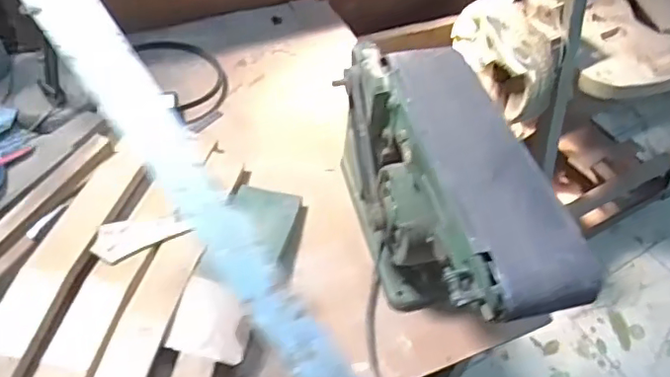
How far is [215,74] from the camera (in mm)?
1097

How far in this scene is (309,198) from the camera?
945 mm

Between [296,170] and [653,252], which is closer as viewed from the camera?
[296,170]

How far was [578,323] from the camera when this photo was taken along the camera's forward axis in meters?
1.596

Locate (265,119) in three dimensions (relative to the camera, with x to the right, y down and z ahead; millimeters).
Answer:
(-128, -126, 1045)

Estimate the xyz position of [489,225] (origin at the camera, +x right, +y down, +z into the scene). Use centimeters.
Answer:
(16.3, 3.9, 59.8)

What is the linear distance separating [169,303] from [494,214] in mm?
435

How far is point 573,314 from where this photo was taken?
1.594m

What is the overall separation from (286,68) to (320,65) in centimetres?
6.9

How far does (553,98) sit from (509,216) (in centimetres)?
77.6

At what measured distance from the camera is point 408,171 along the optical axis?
2.388 ft

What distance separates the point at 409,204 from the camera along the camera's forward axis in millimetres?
735

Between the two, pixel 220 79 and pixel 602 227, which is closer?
pixel 220 79

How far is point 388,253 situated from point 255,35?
2.005ft

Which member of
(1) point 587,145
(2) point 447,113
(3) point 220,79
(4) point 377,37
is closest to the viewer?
(2) point 447,113

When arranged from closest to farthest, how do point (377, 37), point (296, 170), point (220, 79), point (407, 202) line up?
point (407, 202), point (296, 170), point (220, 79), point (377, 37)

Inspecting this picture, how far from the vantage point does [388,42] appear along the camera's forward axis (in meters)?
1.380

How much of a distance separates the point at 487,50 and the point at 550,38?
0.485 feet

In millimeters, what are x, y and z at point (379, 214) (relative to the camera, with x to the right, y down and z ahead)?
(61, 36, 773)

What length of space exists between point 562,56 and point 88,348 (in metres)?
1.006

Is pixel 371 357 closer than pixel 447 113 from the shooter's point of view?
No

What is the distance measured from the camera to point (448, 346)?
797 mm

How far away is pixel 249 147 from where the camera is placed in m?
0.994
